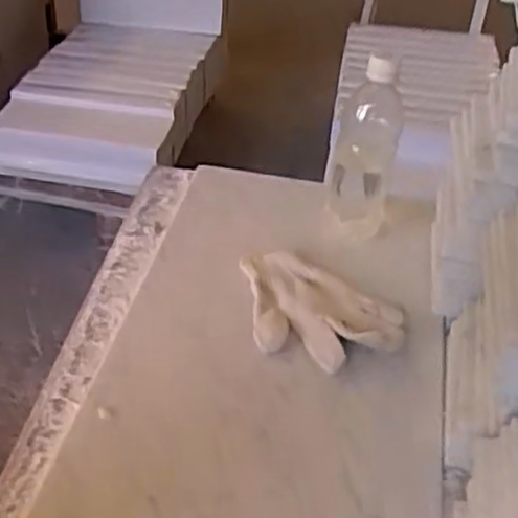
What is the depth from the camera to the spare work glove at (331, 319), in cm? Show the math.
Edges: (238, 264), (401, 345)
Real span across the view ≈ 17.9 cm
Span in the image = √((401 - 238)² + (345 - 264)²) = 182 px
Focal length ≈ 770 px
Distance = focal length · real span / span in the image = 770 · 17.9 / 182 = 75.7 cm
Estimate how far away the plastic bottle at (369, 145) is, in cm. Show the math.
Edges: (384, 55), (346, 234)
Real span across the view ≈ 18.9 cm
Span in the image = √((384 - 346)² + (234 - 55)²) = 183 px
Distance = focal length · real span / span in the image = 770 · 18.9 / 183 = 79.5 cm
